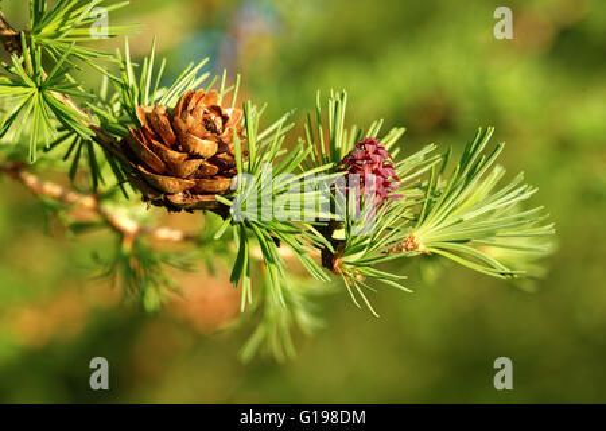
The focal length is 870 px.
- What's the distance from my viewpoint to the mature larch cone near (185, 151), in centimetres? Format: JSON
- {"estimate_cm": 20.5}
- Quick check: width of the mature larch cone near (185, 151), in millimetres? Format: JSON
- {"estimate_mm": 27}
